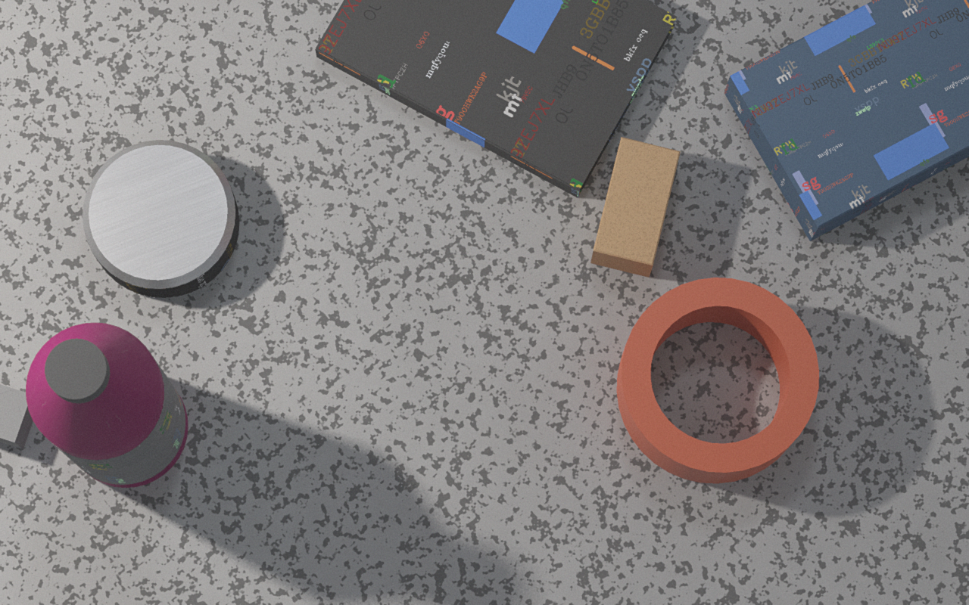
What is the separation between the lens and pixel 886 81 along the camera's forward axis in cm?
146.6

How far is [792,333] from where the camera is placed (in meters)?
1.427

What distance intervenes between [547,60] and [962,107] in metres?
0.234

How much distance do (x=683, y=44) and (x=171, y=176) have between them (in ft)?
0.996

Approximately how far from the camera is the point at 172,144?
146.0 cm

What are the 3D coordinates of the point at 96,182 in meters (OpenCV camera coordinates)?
(-0.216, -0.067, 1.454)

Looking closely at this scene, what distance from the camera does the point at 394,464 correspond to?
146.0cm

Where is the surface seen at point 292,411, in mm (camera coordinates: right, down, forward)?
(-107, 61, 1466)

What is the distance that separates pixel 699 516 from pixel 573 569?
76mm

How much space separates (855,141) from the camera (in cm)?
145.9

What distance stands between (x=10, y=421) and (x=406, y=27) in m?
0.315

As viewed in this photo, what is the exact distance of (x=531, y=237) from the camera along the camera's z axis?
148.5 cm

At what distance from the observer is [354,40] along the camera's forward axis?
1.490 metres

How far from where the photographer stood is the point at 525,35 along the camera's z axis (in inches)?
58.70
